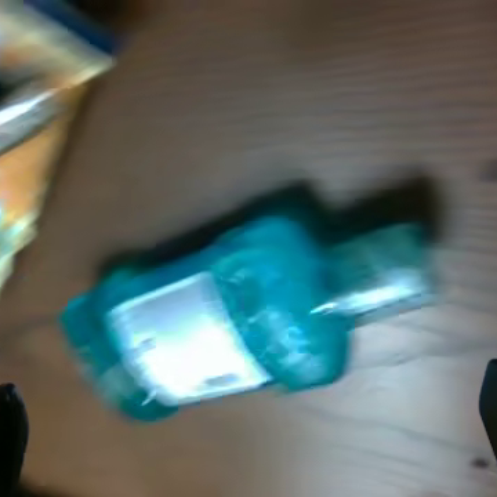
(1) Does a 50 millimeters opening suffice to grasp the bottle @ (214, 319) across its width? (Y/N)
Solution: N
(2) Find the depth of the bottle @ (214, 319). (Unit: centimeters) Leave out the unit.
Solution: 17.3
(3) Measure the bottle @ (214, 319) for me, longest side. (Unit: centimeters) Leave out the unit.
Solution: 16.0
